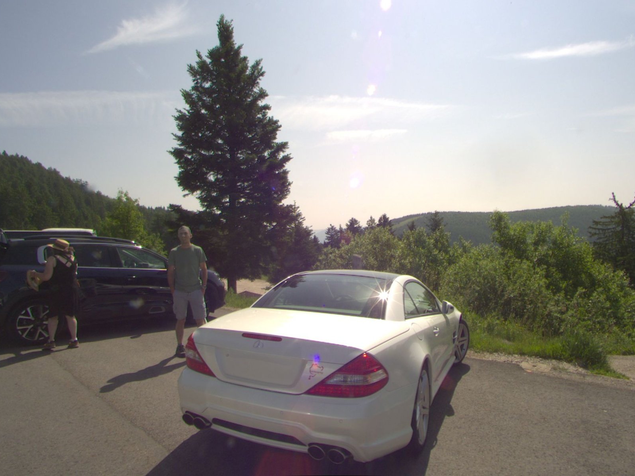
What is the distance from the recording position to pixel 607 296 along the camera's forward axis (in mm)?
14776

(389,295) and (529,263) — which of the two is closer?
(389,295)

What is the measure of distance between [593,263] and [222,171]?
629 inches

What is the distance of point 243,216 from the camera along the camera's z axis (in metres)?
16.9

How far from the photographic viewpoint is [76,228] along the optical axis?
43.1 m

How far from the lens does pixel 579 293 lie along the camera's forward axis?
14184 mm

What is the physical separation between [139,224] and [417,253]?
15.3m

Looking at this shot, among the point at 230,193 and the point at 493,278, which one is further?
the point at 230,193

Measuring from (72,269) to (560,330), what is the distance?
13.4 meters

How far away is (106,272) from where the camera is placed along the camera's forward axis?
22.6ft

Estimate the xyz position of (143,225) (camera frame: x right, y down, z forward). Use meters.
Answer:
(-9.56, -0.65, 21.77)

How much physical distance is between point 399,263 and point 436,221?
854cm

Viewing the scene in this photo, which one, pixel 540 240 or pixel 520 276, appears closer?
pixel 520 276

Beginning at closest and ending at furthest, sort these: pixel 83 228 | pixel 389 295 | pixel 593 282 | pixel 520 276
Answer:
pixel 389 295 → pixel 520 276 → pixel 593 282 → pixel 83 228

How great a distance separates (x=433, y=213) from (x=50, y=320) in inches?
1005

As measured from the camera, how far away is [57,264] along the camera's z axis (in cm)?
581

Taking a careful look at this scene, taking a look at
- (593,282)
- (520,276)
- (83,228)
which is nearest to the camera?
(520,276)

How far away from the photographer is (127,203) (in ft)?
70.2

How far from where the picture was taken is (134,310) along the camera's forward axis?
7.23m

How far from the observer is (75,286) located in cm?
601

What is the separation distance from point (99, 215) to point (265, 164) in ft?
80.3

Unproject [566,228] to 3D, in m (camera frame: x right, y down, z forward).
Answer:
(9.89, -0.36, 15.15)

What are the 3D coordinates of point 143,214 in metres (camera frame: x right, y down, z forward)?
(-9.74, -1.24, 22.19)
